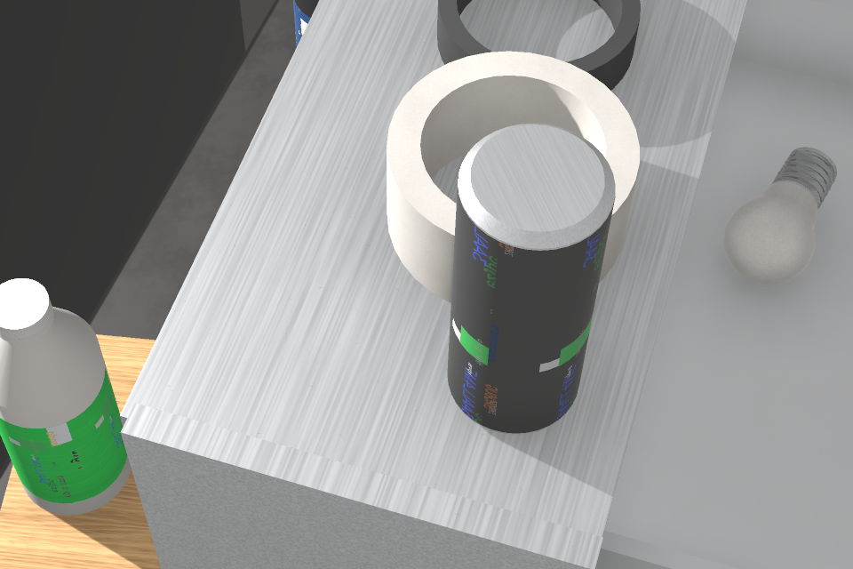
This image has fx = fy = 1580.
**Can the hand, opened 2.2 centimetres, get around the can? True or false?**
False

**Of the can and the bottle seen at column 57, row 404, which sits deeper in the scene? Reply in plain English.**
Of the can and the bottle seen at column 57, row 404, the camera is farther from the bottle.

